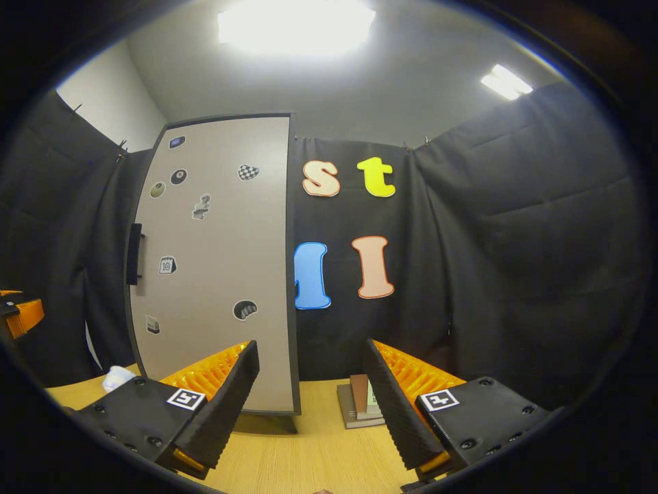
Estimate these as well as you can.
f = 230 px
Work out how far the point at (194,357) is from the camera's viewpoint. It's about 325 millimetres away.
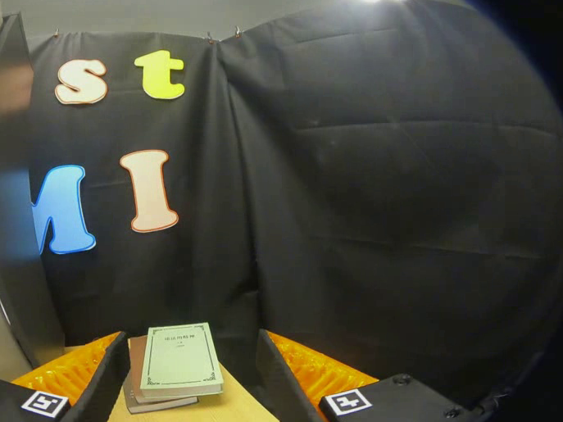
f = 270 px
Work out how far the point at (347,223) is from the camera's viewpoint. It's about 756 millimetres away.
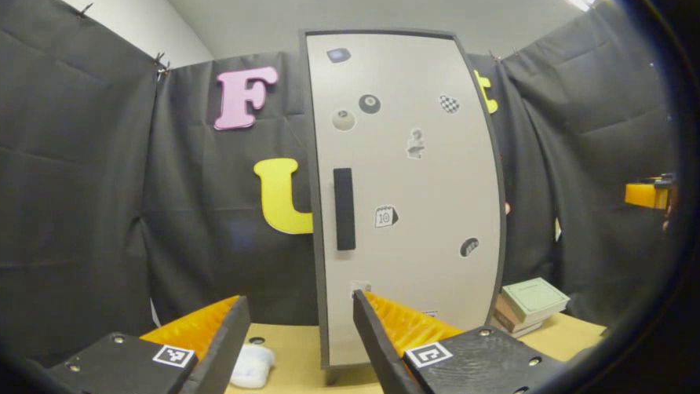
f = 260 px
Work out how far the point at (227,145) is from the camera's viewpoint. It's about 909 millimetres away.
